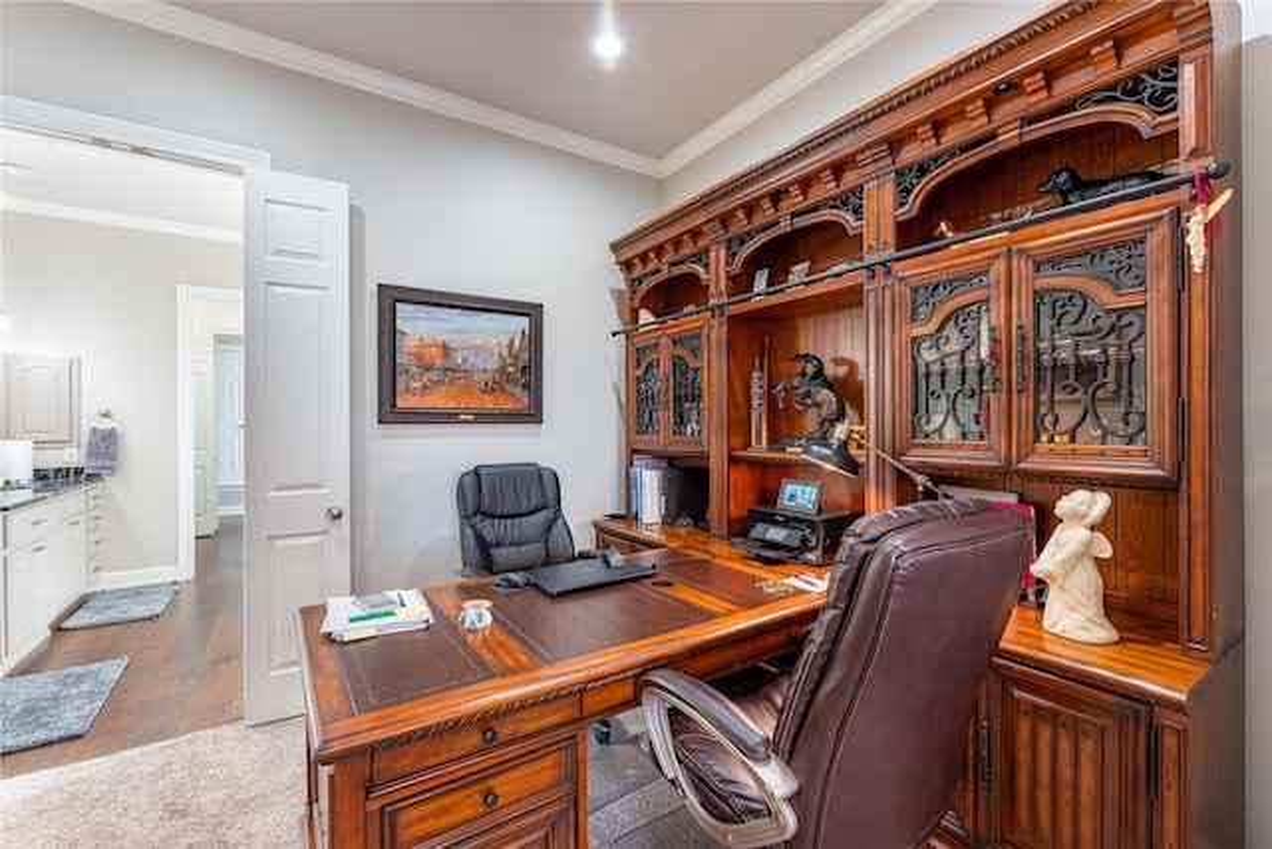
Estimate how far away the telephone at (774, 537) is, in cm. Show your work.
Edges: (750, 530), (808, 542)
Real size across the view ≈ 25.8 cm
Size in pixels = √((808 − 750)² + (542 − 530)²) = 59 px
Focal length ≈ 560 px
Distance from the camera = focal length × real size / size in pixels = 560 × 25.8 / 59 = 244.9 cm
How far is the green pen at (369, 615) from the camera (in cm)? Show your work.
Edges: (348, 620), (393, 611)
Real size across the view ≈ 12.9 cm
Size in pixels = √((393 − 348)² + (620 − 611)²) = 46 px
Distance from the camera = focal length × real size / size in pixels = 560 × 12.9 / 46 = 157.0 cm
